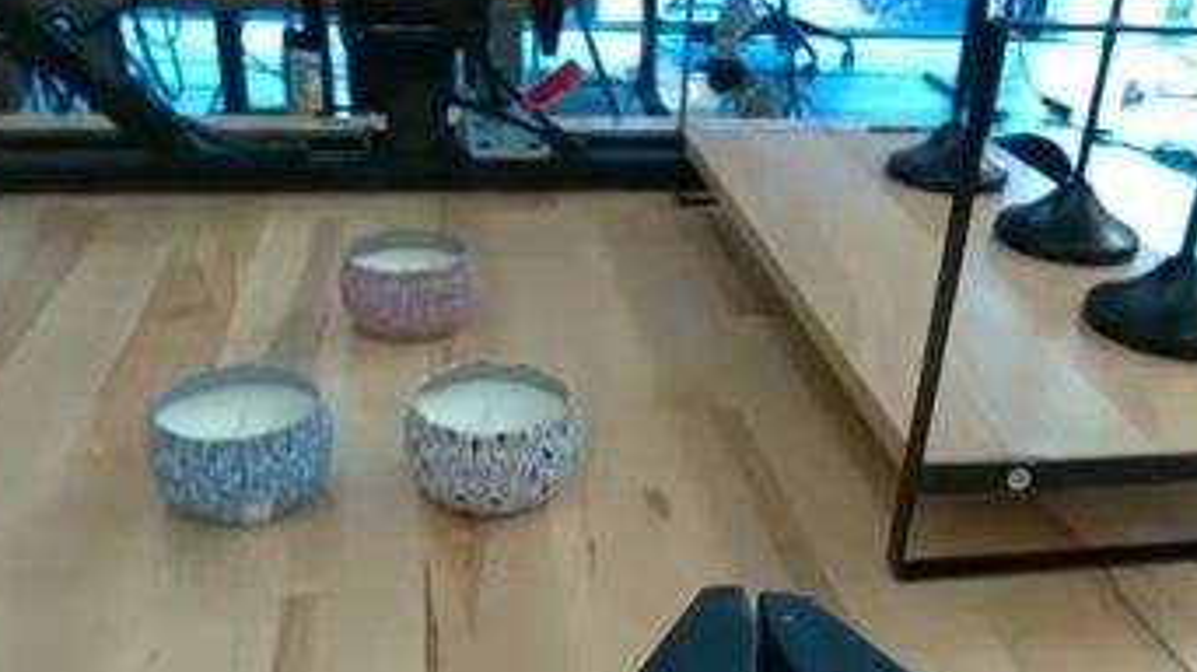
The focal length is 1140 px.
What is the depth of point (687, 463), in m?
0.446
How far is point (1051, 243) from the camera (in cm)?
53.1
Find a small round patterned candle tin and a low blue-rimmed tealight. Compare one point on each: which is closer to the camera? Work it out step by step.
Small round patterned candle tin: pixel (407, 267), depth ≈ 53.0 cm
Low blue-rimmed tealight: pixel (243, 414), depth ≈ 40.5 cm
Comparison: 40.5 < 53.0
Answer: low blue-rimmed tealight
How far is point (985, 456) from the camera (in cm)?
37.0
